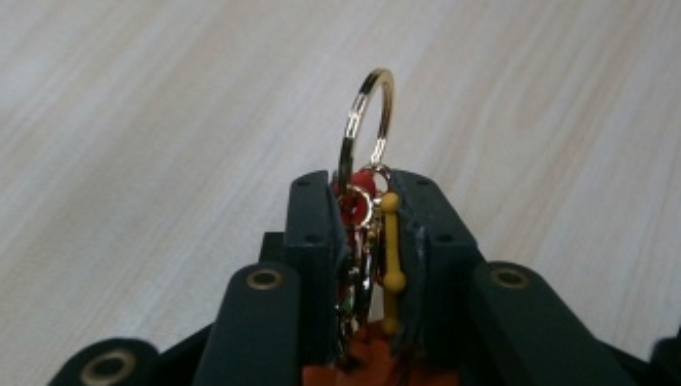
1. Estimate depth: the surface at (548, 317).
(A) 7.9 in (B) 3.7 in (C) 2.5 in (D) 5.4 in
C
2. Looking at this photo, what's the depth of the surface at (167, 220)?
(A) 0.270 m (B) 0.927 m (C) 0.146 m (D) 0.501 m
C
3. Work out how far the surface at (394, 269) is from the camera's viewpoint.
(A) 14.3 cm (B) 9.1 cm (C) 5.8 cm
B
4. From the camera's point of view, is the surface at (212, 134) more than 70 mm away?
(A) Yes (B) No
A
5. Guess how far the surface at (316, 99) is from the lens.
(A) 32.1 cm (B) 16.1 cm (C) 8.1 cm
B
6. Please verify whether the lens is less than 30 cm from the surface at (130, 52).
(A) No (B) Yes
B
